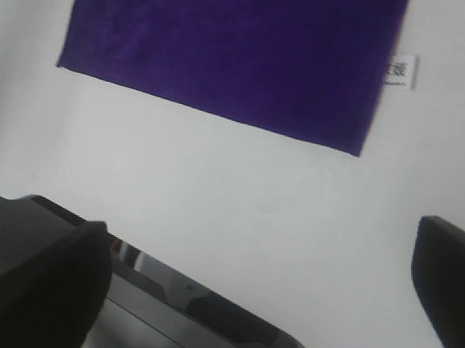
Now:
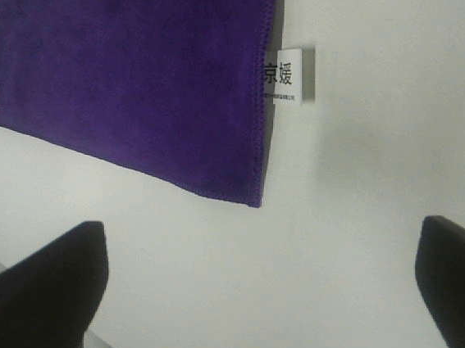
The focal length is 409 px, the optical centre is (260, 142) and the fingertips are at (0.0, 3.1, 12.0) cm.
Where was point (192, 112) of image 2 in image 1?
[318, 87]
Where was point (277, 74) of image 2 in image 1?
[390, 70]
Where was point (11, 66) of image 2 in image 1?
[137, 33]
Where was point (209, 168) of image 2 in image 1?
[324, 126]
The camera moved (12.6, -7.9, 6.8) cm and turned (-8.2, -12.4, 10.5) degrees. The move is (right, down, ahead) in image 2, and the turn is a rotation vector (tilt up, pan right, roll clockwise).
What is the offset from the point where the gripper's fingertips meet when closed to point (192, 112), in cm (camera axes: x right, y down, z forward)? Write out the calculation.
Match in image 1: (318, 87)
Lens distortion: small
Corrected for the turn = (318, 87) rotated by (8.2, 12.4, -10.5) degrees = (398, 2)
Disparity in x = 398 - 192 = 206 px
Pixels from centre = 398 - 260 = 138 px
Depth = (focal length · move right - pixels from centre · move ahead) / disparity = (409 · 12.6 - 138 · 6.8) / 206 = (5153.4 - 938.4) / 206 = 4215 / 206 = 20.5 cm
Right of the camera = (x - centre x) · depth / focal length = (192 - 260) · 20.5 / 409 = -3.4 cm
Down from the camera = (y - centre y) · depth / focal length = (112 - 142) · 20.5 / 409 = -1.5 cm
From the fingertips = (right, down, depth) - fingertips = (-3.4, -1.5, 20.5) - (0.0, 3.1, 12.0) = (-3.4, -4.6, 8.5) cm
Between the fingers? no
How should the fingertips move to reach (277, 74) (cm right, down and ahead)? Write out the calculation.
Match in image 1: (390, 70)
Lens distortion: small
Corrected for the turn = (390, 70) rotated by (8.2, 12.4, -10.5) degrees = (480, -38)
Disparity in x = 480 - 277 = 203 px
Pixels from centre = 480 - 260 = 220 px
Depth = (focal length · move right - pixels from centre · move ahead) / disparity = (409 · 12.6 - 220 · 6.8) / 203 = (5153.4 - 1496) / 203 = 3657.4 / 203 = 18.0 cm
Right of the camera = (x - centre x) · depth / focal length = (277 - 260) · 18.0 / 409 = 0.7 cm
Down from the camera = (y - centre y) · depth / focal length = (74 - 142) · 18.0 / 409 = -3.0 cm
From the fingertips = (right, down, depth) - fingertips = (0.7, -3.0, 18.0) - (0.0, 3.1, 12.0) = (0.7, -6.1, 6.0) cm
Between the fingers? no
